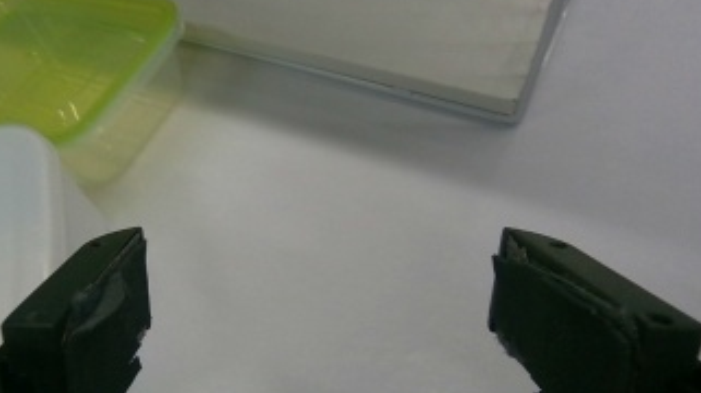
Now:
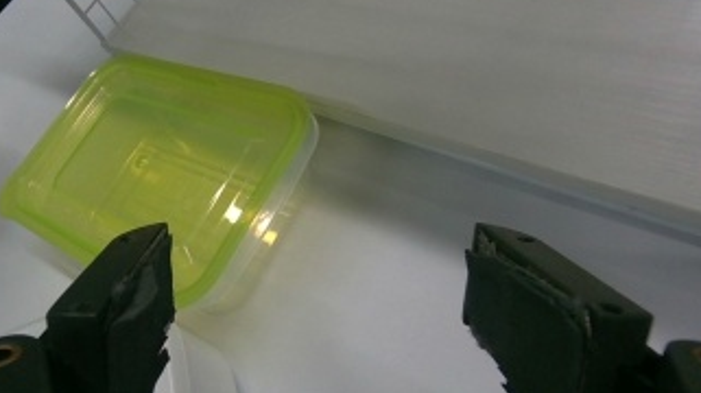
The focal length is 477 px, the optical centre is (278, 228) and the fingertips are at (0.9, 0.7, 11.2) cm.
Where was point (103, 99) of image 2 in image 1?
out of view
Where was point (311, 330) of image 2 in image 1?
[174, 193]
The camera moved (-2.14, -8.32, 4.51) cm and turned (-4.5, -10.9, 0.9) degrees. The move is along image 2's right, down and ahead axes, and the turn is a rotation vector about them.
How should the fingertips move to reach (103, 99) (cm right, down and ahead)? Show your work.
In image 1: out of view, so can't triangulate
Estimated depth ≈ 26.5 cm
Right of the camera = (x − centre x) × depth ÷ focal length = (103 − 278) × 26.5 ÷ 477 = -9.7 cm
Down from the camera = (y − centre y) × depth ÷ focal length = (99 − 228) × 26.5 ÷ 477 = -7.2 cm
Offset = (right, down, depth) − fingertips = (-9.7, -7.2, 26.5) − (0.9, 0.7, 11.2) = (-10.6, -7.9, 15.3) cm
Between the fingers? no
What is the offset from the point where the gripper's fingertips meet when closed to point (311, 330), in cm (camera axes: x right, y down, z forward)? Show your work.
In image 1: (174, 193)
Lens distortion: small
Corrected for the turn = (174, 193) rotated by (4.5, 10.9, -0.9) degrees = (265, 157)
Shift in y = 157 − 330 = -173 px
Pixels from centre = 157 − 228 = -71 px
Depth = (focal length × move down − pixels from centre × move ahead) ÷ shift = (477 × (-8.32) − (-71) × 4.51) ÷ (-173) = (-3968.64 − (-320.21)) ÷ (-173) = -3648.43 ÷ (-173) = 21.1 cm
Right of the camera = (x − centre x) × depth ÷ focal length = (311 − 278) × 21.1 ÷ 477 = 1.5 cm
Down from the camera = (y − centre y) × depth ÷ focal length = (330 − 228) × 21.1 ÷ 477 = 4.5 cm
Offset = (right, down, depth) − fingertips = (1.5, 4.5, 21.1) − (0.9, 0.7, 11.2) = (0.6, 3.8, 9.9) cm
Between the fingers? no
